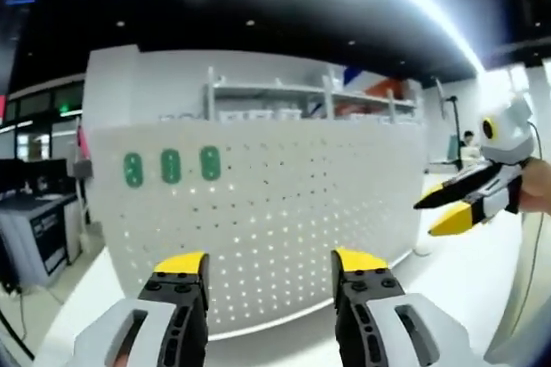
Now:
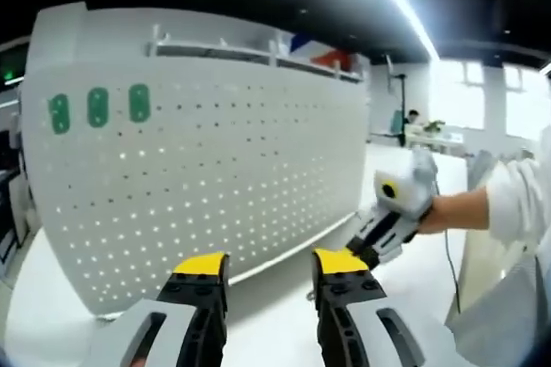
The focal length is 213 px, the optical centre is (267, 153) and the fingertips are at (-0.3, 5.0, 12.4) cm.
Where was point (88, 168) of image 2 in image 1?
[160, 217]
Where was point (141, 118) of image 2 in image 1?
[212, 177]
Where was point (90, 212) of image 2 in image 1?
[159, 254]
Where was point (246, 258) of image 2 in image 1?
[304, 289]
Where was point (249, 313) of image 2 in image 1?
[302, 348]
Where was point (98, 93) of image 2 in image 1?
[171, 154]
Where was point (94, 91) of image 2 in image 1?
[167, 152]
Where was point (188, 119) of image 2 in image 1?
[255, 176]
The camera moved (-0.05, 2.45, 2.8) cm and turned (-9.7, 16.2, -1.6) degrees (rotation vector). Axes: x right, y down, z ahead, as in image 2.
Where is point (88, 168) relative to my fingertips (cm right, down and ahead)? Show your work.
Same point in image 1: (160, 217)
Lens distortion: too large to triangulate
Estimated depth ≈ 18.1 cm
Right of the camera ≈ -20.6 cm
Down from the camera ≈ 1.8 cm
Offset = (right, down, depth) - fingertips = (-20.6, 1.8, 18.1) - (-0.3, 5.0, 12.4) = (-20.3, -3.2, 5.7) cm
Between the fingers? no
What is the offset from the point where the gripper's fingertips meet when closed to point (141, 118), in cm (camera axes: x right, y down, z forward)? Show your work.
Same point in image 1: (212, 177)
Lens distortion: too large to triangulate
Estimated depth ≈ 21.6 cm
Right of the camera ≈ -14.7 cm
Down from the camera ≈ -4.1 cm
Offset = (right, down, depth) - fingertips = (-14.7, -4.1, 21.6) - (-0.3, 5.0, 12.4) = (-14.4, -9.1, 9.2) cm
Between the fingers? no
